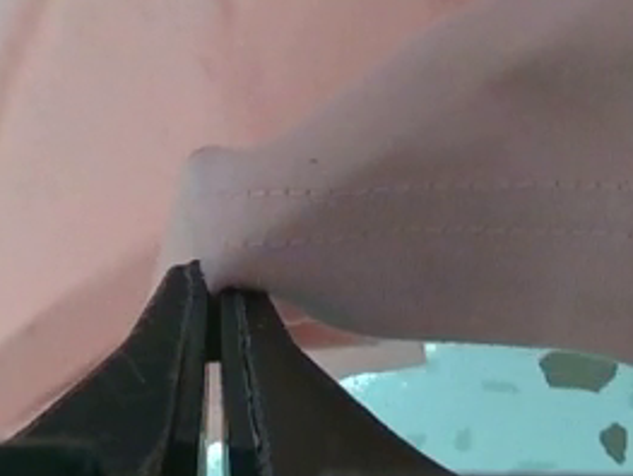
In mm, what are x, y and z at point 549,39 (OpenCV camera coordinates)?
(39, -33, 160)

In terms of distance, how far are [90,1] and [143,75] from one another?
2.9 centimetres

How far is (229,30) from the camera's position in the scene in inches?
10.98

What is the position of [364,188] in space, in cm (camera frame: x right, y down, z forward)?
(0.7, -0.8, 14.9)

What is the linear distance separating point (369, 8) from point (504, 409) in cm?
13.0

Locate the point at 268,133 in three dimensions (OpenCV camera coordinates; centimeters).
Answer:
(-1.5, -3.2, 28.9)

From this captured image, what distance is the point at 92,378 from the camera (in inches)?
3.79

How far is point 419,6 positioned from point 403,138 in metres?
0.12

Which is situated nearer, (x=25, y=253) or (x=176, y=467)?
(x=176, y=467)

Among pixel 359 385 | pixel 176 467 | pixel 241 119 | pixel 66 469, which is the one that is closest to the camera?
pixel 66 469

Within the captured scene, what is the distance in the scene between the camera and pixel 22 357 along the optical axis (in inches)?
13.89

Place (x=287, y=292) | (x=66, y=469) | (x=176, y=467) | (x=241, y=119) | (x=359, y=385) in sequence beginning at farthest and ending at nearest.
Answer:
1. (x=359, y=385)
2. (x=241, y=119)
3. (x=287, y=292)
4. (x=176, y=467)
5. (x=66, y=469)

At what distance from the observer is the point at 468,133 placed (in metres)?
0.15

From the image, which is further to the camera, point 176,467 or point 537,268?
point 537,268

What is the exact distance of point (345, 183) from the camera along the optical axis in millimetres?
148

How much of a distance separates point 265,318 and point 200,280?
19mm

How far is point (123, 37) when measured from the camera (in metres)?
0.29

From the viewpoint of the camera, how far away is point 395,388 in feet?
1.02

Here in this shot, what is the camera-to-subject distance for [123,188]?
1.021 ft

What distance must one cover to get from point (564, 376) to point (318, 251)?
6.61 inches

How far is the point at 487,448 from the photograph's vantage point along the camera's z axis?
309 mm

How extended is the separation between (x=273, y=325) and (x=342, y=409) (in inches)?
1.06
